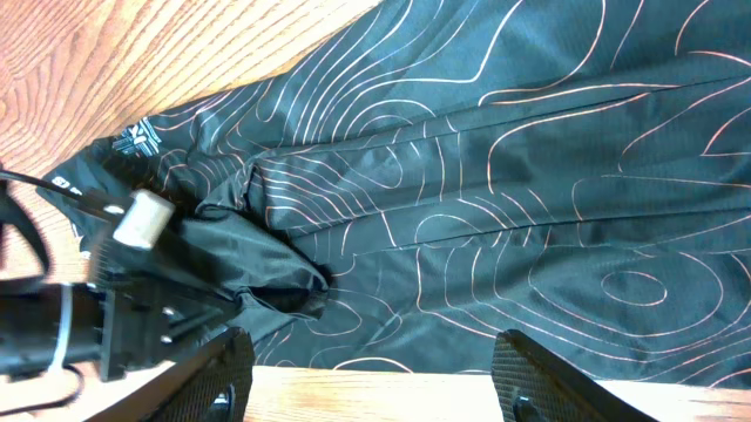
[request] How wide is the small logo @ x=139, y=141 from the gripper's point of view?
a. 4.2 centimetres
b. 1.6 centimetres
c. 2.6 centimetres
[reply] c
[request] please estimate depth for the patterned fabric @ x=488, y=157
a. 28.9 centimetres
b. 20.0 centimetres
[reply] b
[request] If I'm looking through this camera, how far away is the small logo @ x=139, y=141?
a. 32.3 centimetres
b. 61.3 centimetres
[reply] a
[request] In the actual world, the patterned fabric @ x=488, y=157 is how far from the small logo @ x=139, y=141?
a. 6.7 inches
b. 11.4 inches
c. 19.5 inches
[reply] b
